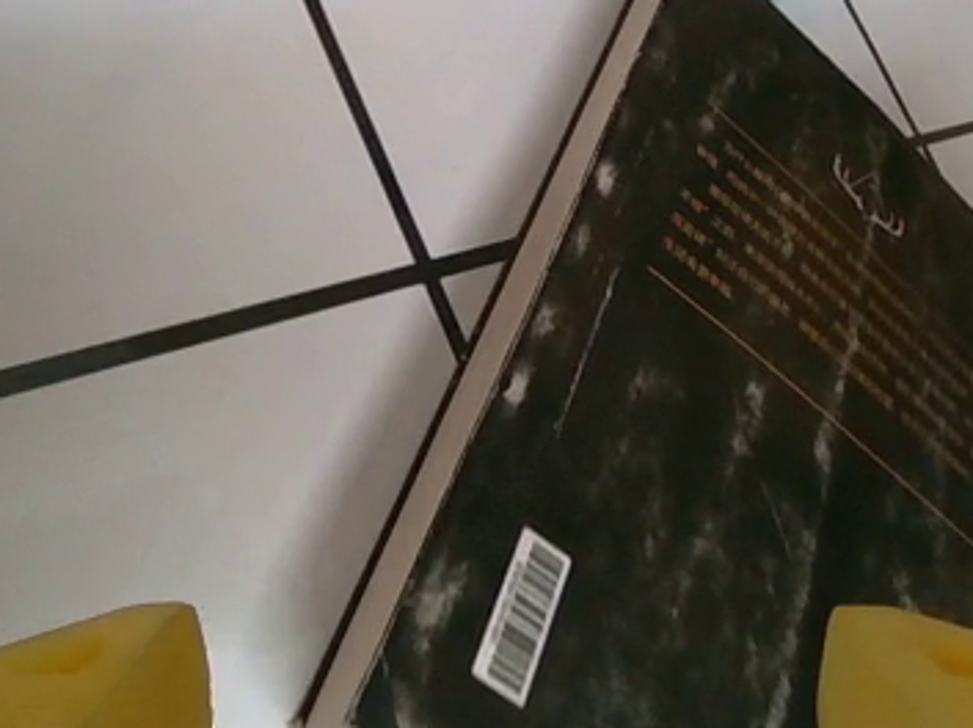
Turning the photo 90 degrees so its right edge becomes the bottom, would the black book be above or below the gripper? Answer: Below.
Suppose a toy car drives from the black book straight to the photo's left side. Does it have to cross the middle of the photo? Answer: Yes.
